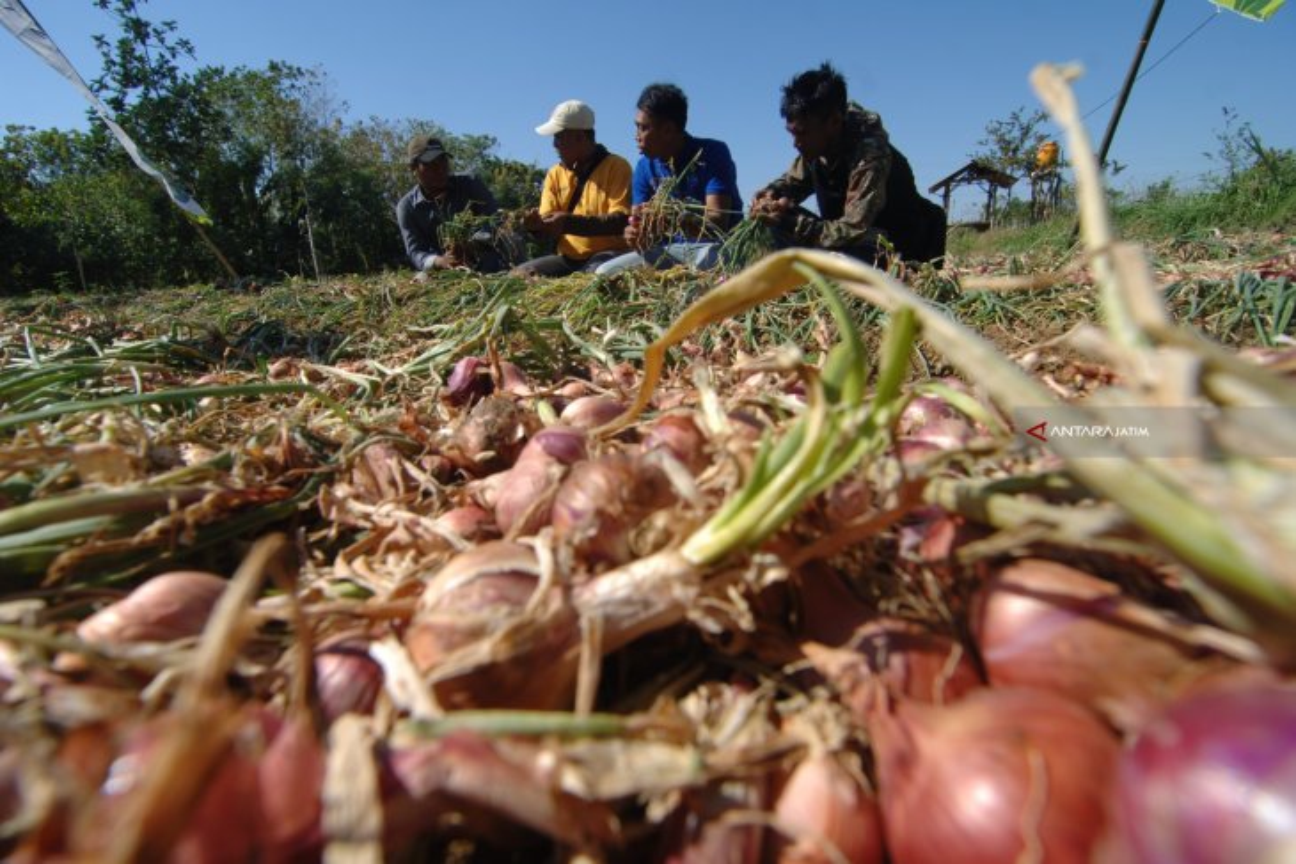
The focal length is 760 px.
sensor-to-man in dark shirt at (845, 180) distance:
350 centimeters
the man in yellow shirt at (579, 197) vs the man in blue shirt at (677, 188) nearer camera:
the man in blue shirt
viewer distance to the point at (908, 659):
101 centimeters
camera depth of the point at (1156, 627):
94 centimeters
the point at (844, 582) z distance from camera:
110 centimeters
